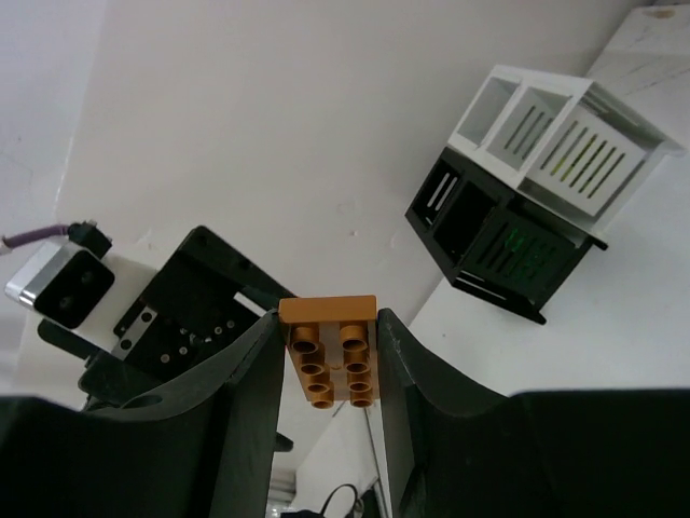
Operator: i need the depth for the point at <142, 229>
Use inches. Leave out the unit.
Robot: 23.2
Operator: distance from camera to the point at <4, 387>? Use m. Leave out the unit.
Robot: 0.639
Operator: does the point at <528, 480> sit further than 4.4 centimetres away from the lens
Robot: No
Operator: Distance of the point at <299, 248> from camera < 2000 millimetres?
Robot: Yes
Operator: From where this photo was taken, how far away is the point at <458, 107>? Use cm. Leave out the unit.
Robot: 56.9
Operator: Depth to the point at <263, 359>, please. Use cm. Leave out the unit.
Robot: 10.7
